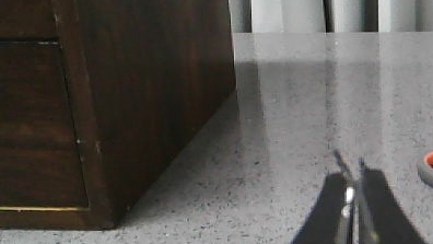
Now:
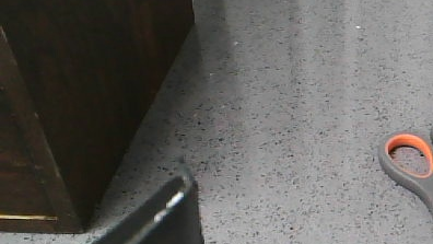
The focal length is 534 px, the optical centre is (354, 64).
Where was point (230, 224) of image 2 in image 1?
[263, 222]
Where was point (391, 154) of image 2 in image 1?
[431, 167]
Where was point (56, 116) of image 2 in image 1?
[104, 89]
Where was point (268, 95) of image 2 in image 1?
[304, 133]
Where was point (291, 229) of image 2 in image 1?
hidden
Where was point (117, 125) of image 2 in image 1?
[157, 138]
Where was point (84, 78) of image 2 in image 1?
[133, 71]
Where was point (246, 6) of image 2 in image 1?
[285, 78]
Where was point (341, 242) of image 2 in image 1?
hidden
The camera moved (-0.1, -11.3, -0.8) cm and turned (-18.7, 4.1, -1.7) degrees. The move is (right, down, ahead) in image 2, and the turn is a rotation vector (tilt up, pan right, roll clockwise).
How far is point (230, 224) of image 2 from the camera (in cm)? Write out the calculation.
Match in image 1: (263, 222)
Lens distortion: small
With the camera's turn undone = (263, 222) rotated by (18.7, -4.1, 1.7) degrees = (225, 41)
Shift in y = 41 - 224 = -183 px
Pixels from centre = 41 - 64 = -23 px
Depth = (focal length * move down - pixels from centre * move ahead) / shift = (534 * (-11.3) - (-23) * (-0.8)) / (-183) = (-6034.2 - 18.4) / (-183) = -6052.6 / (-183) = 33.1 cm
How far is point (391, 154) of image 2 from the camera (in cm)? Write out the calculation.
Match in image 1: (431, 167)
Lens distortion: small
With the camera's turn undone = (431, 167) rotated by (18.7, -4.1, 1.7) degrees = (391, -8)
Shift in y = -8 - 154 = -162 px
Pixels from centre = -8 - 64 = -72 px
Depth = (focal length * move down - pixels from centre * move ahead) / shift = (534 * (-11.3) - (-72) * (-0.8)) / (-162) = (-6034.2 - 57.6) / (-162) = -6091.8 / (-162) = 37.6 cm
